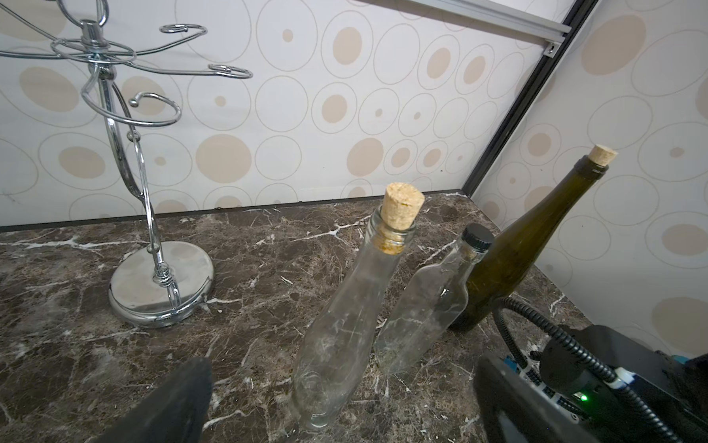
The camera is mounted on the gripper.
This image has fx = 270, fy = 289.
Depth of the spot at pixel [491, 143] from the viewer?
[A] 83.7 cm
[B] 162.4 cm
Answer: A
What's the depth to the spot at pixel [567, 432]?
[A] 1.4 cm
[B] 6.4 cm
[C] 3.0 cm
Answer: B
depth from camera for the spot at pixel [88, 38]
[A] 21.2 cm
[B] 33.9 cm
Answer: A
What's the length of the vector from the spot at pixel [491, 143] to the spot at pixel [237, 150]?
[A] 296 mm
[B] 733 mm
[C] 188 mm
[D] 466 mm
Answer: B
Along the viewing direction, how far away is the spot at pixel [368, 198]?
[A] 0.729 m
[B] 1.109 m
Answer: A
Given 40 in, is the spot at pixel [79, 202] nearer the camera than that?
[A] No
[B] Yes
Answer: B
